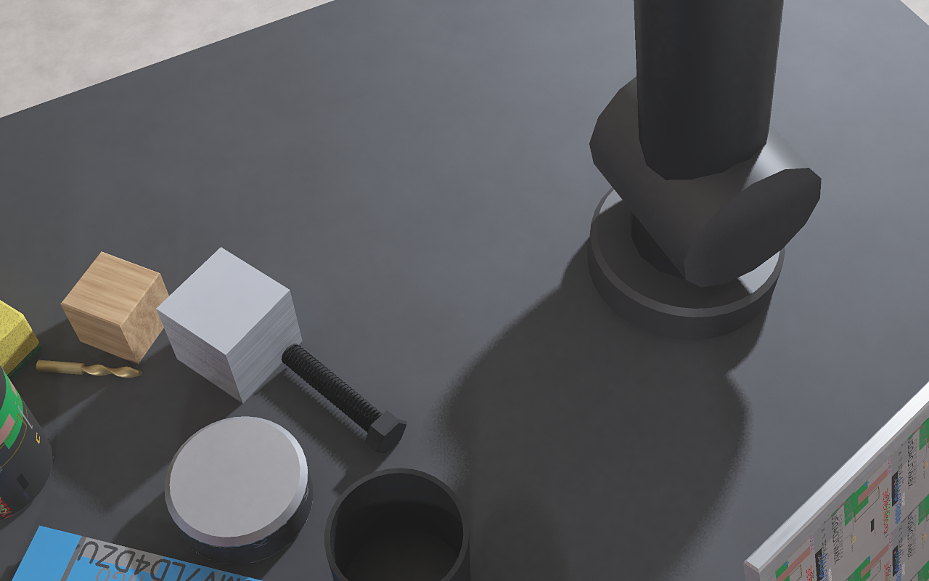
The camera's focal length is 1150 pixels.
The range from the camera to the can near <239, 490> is 0.674 m.
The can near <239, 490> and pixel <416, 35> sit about 0.437 m from each other.
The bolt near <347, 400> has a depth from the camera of 0.727 m.
